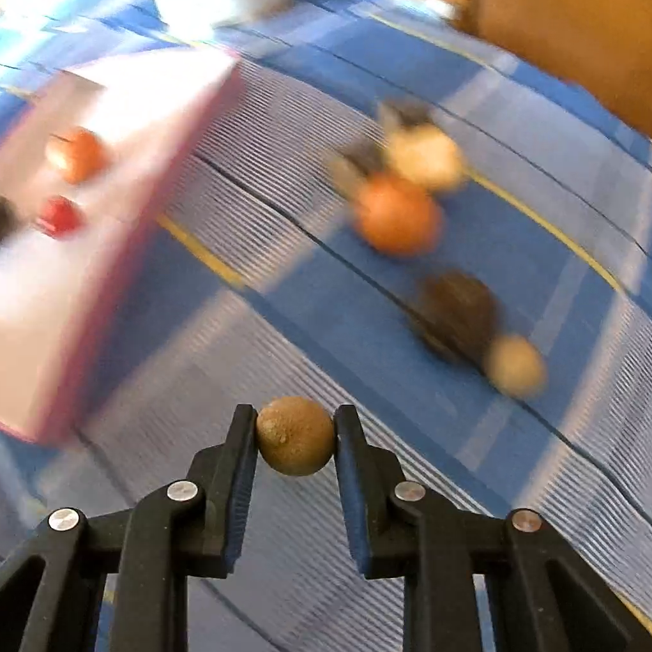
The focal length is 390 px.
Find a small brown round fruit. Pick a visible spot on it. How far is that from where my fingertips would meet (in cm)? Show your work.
Where the fingertips would meet: pixel (297, 418), depth ≈ 12.9 cm
Small brown round fruit: pixel (294, 425), depth ≈ 10.8 cm
Forward = object depth - fingertip depth = 10.8 - 12.9 = -2.1 cm
Right of the fingertips ≈ -0.1 cm
Down from the fingertips ≈ -0.4 cm
Straight-line distance = sqrt(forward^2 + right^2 + down^2) = sqrt((-2.1)^2 + (-0.1)^2 + (-0.4)^2) = 2.1 cm
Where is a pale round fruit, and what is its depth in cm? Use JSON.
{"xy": [513, 368], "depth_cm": 15.7}
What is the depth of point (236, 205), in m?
0.23
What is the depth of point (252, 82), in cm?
27.9
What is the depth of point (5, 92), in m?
0.34
